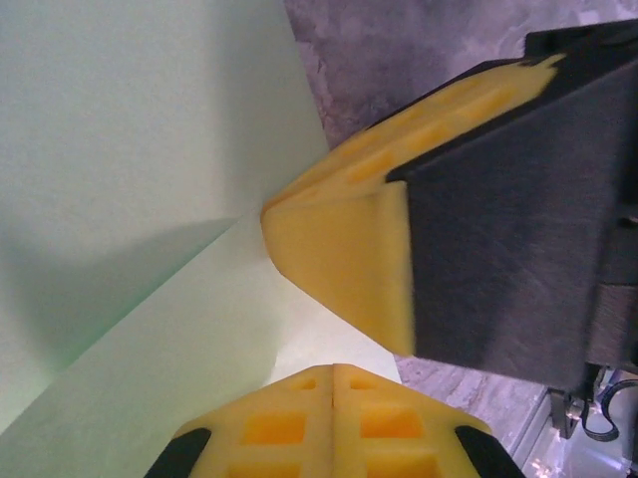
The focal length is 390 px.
how do i move the hand so it points straight at the paper at (204,341), left/right and up/down
Give it in inches. Digits only. Positive means right and up.
Answer: [-1.1, 0.5]
The paper at (204,341) — depth? Give it in inches. Digits only.
Answer: 3.5
